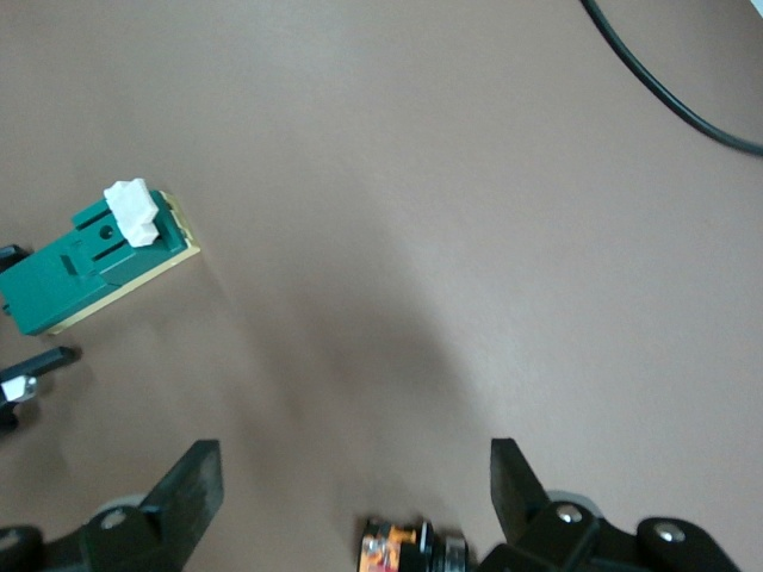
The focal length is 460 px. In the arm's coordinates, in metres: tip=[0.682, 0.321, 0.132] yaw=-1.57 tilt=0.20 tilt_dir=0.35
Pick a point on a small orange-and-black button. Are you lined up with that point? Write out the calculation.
Small orange-and-black button: at (411, 549)
Going straight down, the gripper lands at: (382, 393)
Offset right in the image ≈ 0.019 m
Offset up in the image ≈ -0.087 m
Image right, in the arm's axes = (cos(yaw), sin(yaw)) = (cos(-1.57), sin(-1.57)) = (0.001, -1.000)
Image up, in the arm's axes = (-sin(yaw), cos(yaw)) = (1.000, 0.001)
Move = offset right * image right + offset up * image up = 0.019 * (0.001, -1.000) + (-0.087) * (1.000, 0.001) = (-0.087, -0.019) m
New position = tip + move = (0.682, 0.321) + (-0.087, -0.019) = (0.595, 0.302) m
Distance to move = sqrt((-0.087)^2 + (-0.019)^2) = 0.089 m
Lined up (within 0.02 m)? 0.089 >= 0.02, so no
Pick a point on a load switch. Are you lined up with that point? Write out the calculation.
Load switch: at (90, 268)
Going straight down, the gripper lands at: (382, 393)
Offset right in the image ≈ -0.184 m
Offset up in the image ≈ 0.084 m
Image right, in the arm's axes = (cos(yaw), sin(yaw)) = (cos(-1.57), sin(-1.57)) = (0.001, -1.000)
Image up, in the arm's axes = (-sin(yaw), cos(yaw)) = (1.000, 0.001)
Move = offset right * image right + offset up * image up = -0.184 * (0.001, -1.000) + 0.084 * (1.000, 0.001) = (0.084, 0.184) m
New position = tip + move = (0.682, 0.321) + (0.084, 0.184) = (0.766, 0.505) m
Distance to move = sqrt(0.084^2 + 0.184^2) = 0.202 m
Lined up (within 0.02 m)? 0.202 >= 0.02, so no
